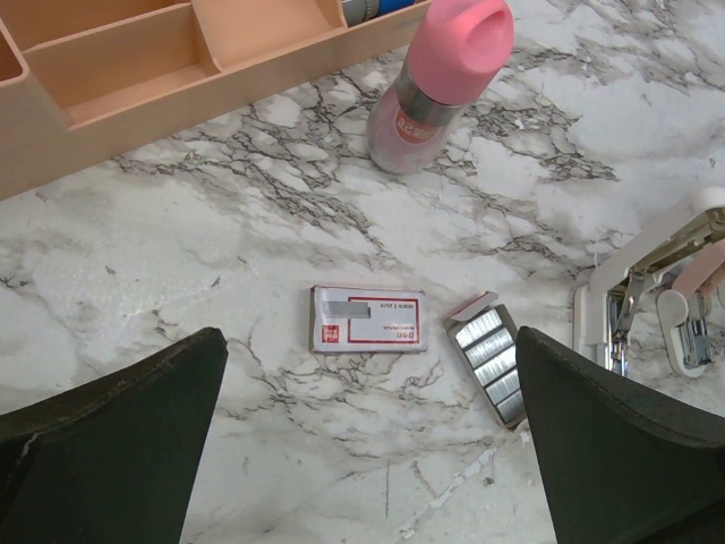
Q1. The pink-capped bottle at (441, 79) vs the staples at (488, 360): is the first one farther from the camera?
1: Yes
2: No
A1. 2

Q2. What depth would a depth sensor at the camera report for pixel (287, 176)?
1: 25 inches
2: 12 inches
A2. 2

Q3. Determine whether pixel (24, 351) is positioned farther from the camera than pixel (663, 112).
1: Yes
2: No
A3. 2

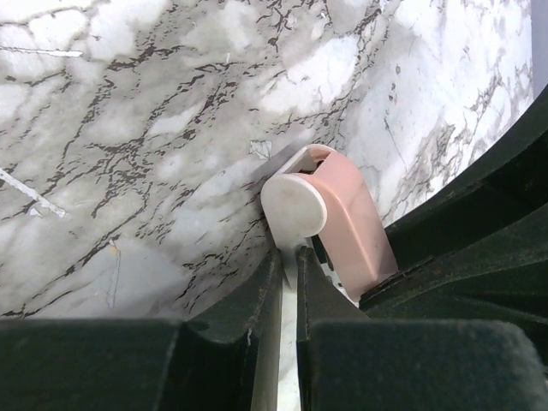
Q4. Pixel (444, 278) vs pixel (340, 60): is the first one farther from the camera?
1: No
2: Yes
A4. 1

Q5. What depth would a depth sensor at the camera report for the stapler at (343, 224)?
1: 11 inches
2: 5 inches
A5. 2

Q6. Determine whether pixel (343, 78) is positioned farther from the camera than pixel (129, 41).
1: No
2: Yes
A6. 2

